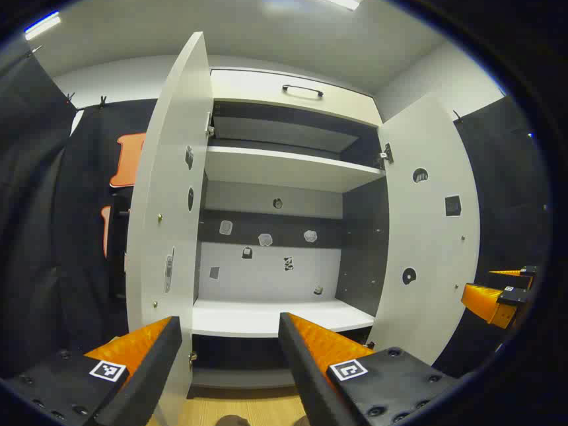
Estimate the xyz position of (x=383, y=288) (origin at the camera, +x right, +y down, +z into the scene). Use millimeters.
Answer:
(293, 226, 515)

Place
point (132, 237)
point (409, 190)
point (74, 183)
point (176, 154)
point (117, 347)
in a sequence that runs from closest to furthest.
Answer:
point (117, 347) → point (132, 237) → point (176, 154) → point (409, 190) → point (74, 183)

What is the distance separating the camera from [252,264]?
0.76 m

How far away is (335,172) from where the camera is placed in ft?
2.07

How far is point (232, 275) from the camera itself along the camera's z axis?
0.74m

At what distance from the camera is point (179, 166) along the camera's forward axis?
0.25 meters

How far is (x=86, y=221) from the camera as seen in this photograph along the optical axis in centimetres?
68.7

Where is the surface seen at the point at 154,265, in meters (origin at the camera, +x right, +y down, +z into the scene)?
(-0.125, 0.059, 0.172)

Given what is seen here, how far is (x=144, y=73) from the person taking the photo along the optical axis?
0.89 metres

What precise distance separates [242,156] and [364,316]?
62.3 cm

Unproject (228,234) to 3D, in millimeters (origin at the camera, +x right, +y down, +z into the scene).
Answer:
(-200, 91, 747)

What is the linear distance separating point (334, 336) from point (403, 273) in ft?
1.49

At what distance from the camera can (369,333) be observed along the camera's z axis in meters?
0.50

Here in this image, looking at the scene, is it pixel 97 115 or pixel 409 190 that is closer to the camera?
pixel 409 190

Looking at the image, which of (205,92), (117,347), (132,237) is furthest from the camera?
(205,92)

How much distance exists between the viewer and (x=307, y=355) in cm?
8.7

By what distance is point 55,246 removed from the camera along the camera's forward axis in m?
0.52

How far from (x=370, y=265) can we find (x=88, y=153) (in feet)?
4.56

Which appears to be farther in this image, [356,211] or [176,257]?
[356,211]

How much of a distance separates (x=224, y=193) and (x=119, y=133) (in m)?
0.74

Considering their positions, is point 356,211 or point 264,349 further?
point 356,211

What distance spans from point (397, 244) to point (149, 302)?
559 millimetres

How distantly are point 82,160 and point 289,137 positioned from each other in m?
1.04
